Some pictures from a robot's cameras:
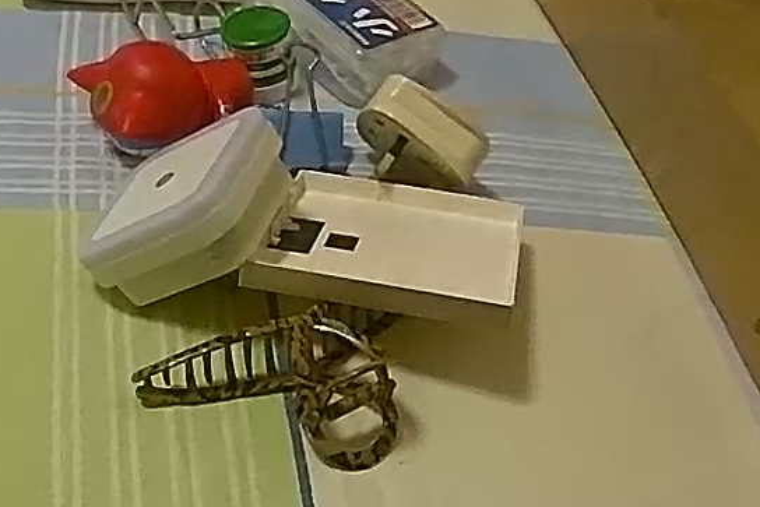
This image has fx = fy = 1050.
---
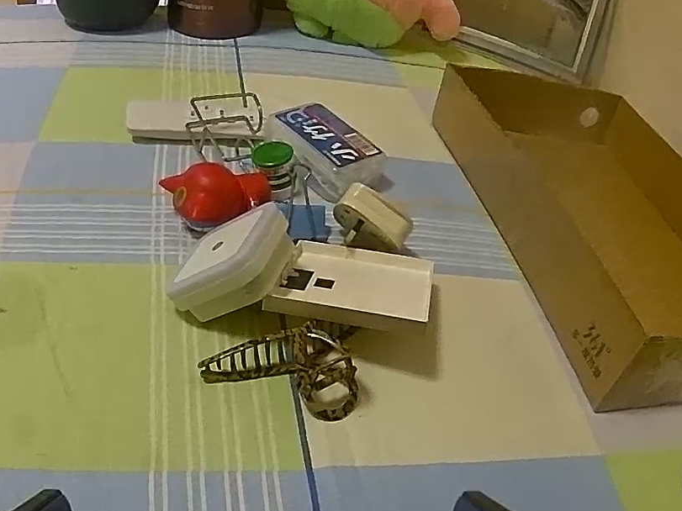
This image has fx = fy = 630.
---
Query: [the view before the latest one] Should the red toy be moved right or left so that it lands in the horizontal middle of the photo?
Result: right
